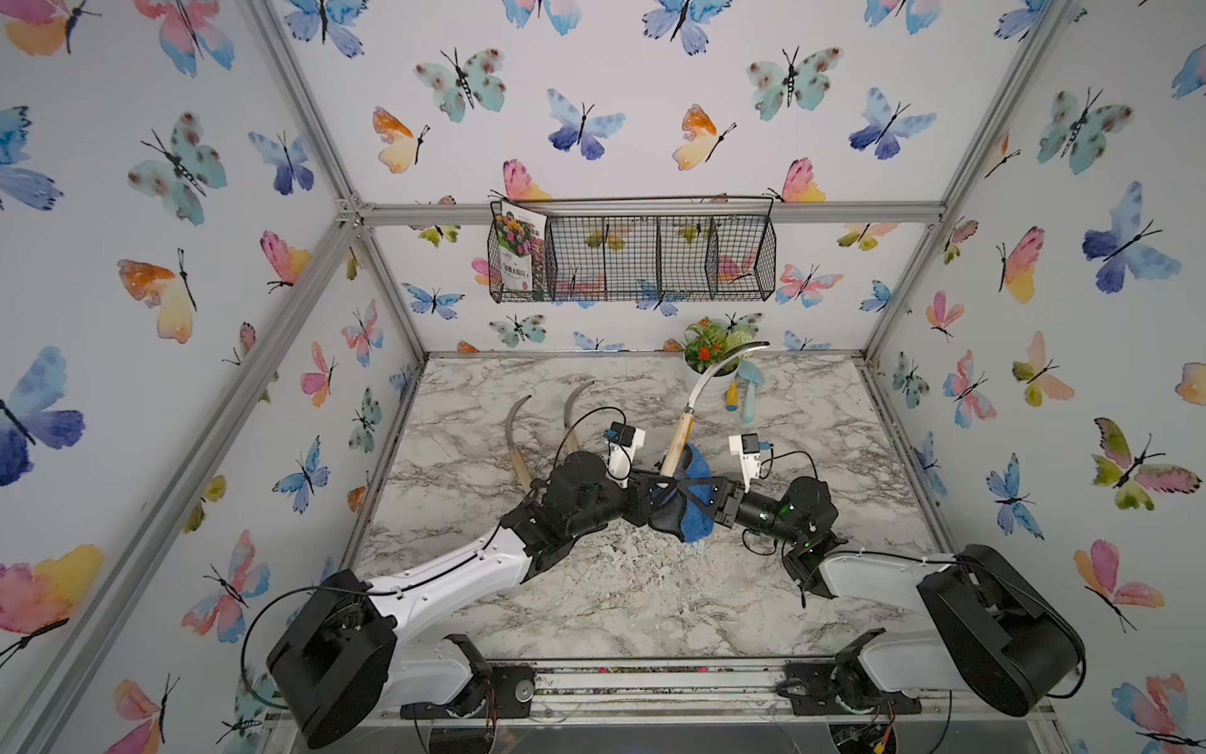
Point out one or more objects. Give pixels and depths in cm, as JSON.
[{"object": "seed packet in basket", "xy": [520, 232], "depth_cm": 89.2}]
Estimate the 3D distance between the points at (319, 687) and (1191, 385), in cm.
97.2
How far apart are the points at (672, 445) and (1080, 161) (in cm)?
72.7
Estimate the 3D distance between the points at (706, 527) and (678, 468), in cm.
10.1
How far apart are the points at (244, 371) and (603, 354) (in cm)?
77.2
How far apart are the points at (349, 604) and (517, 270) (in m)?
0.665
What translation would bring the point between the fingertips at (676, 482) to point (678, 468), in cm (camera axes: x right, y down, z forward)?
0.2, -2.5, -0.9
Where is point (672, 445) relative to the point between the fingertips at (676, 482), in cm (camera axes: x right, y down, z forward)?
-0.6, -6.0, 0.1
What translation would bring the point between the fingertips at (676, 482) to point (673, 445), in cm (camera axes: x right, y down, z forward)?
-0.4, -6.1, 0.0
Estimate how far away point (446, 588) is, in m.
0.489
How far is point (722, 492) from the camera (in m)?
0.728
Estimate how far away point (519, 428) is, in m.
1.088
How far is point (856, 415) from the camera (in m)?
1.110
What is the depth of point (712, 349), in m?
1.023
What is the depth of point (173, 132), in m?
0.613
